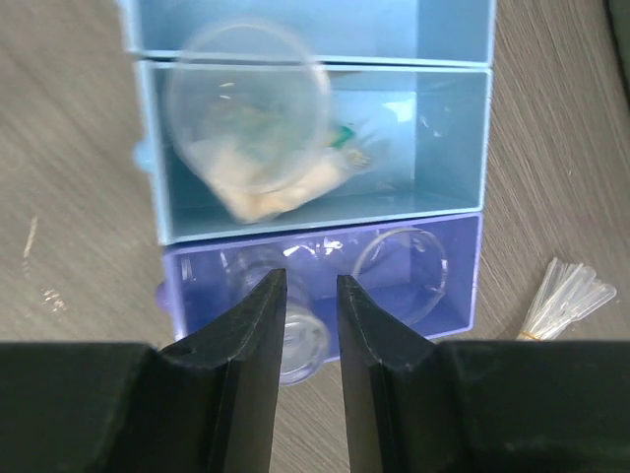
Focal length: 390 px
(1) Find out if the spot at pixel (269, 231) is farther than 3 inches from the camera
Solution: yes
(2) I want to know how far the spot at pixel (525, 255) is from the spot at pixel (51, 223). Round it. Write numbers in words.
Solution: fourteen inches
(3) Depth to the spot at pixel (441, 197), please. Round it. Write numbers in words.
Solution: nine inches
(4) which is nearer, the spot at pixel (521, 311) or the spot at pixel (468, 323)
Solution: the spot at pixel (468, 323)
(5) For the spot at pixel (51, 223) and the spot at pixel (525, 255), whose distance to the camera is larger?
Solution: the spot at pixel (525, 255)
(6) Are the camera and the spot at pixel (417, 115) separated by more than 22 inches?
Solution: no
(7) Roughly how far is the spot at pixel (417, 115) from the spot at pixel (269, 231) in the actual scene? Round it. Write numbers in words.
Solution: six inches
